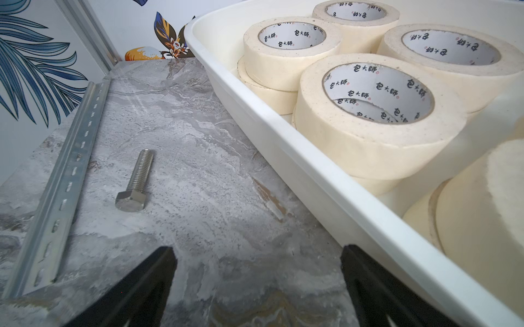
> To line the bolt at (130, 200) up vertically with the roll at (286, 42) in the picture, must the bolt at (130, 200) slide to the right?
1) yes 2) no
1
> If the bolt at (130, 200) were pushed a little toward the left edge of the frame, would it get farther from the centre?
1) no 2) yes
2
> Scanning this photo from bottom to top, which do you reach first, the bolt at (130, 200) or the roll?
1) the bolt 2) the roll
1
